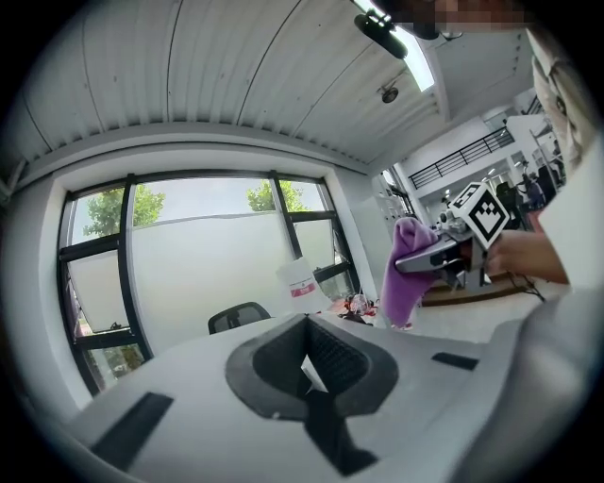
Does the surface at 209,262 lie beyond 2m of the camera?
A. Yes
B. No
B. No
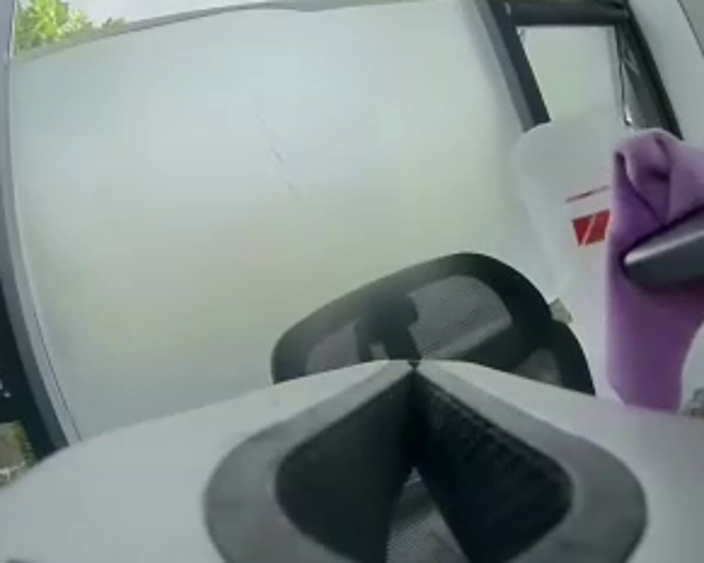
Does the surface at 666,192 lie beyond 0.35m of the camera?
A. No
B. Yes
A. No
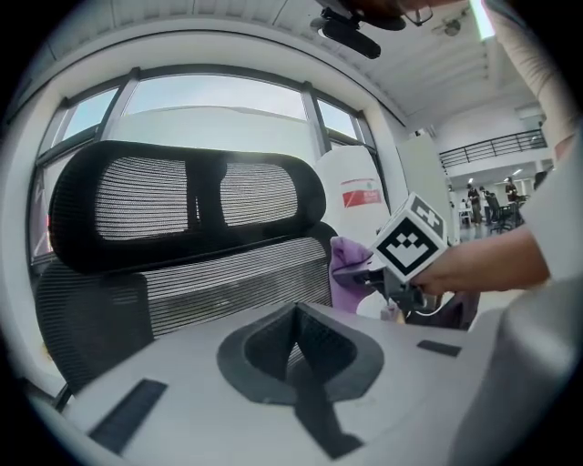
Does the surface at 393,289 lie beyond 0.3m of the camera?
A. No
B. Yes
A. No
